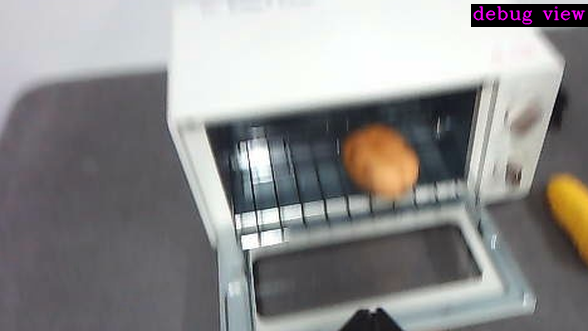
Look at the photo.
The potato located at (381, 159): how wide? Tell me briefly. The potato located at (381, 159): about 85 millimeters.
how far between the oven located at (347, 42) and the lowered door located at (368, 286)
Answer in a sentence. It's about 251 millimeters.
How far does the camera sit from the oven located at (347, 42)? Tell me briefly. Estimated at 551 millimeters.
